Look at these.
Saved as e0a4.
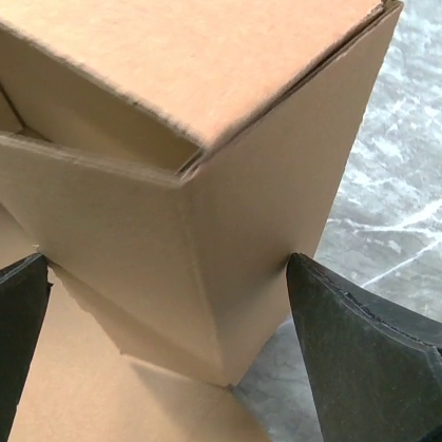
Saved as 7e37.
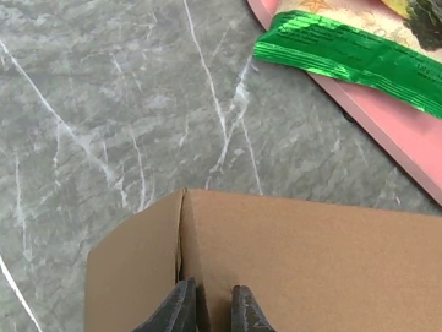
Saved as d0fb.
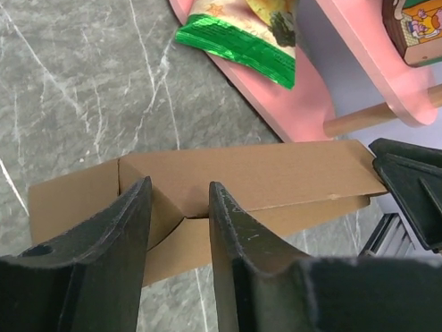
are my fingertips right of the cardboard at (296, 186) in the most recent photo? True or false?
false

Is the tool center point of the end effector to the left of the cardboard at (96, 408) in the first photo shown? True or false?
false

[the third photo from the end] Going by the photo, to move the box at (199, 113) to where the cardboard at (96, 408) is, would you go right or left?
left

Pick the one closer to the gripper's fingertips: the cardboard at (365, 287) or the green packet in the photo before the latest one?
the cardboard

